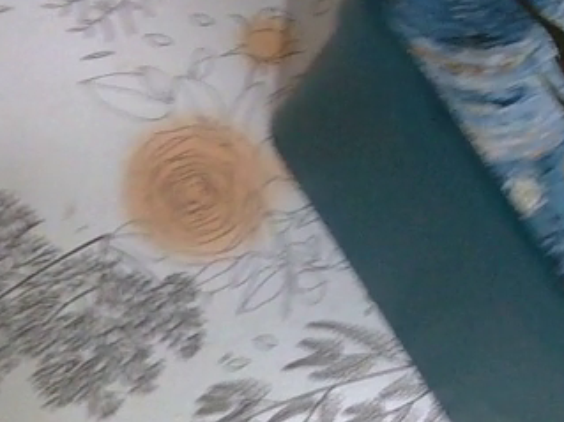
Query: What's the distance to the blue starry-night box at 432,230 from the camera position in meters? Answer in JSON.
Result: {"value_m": 0.155}
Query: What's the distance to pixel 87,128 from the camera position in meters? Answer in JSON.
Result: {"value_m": 0.191}
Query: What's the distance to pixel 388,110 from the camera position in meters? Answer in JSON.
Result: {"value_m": 0.147}
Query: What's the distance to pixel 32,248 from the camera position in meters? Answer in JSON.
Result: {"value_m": 0.176}
